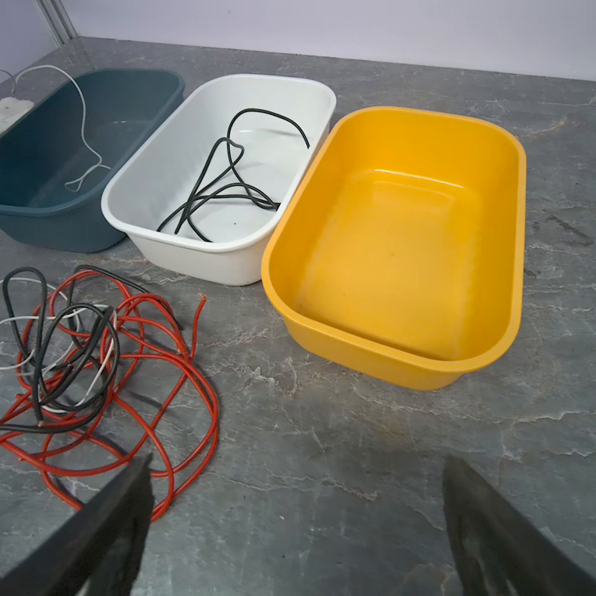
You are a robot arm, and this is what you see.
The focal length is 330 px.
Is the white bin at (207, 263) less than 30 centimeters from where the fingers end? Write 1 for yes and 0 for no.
1
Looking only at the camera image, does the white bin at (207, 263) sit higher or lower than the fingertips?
higher
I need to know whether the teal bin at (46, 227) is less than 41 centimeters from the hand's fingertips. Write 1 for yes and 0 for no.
1
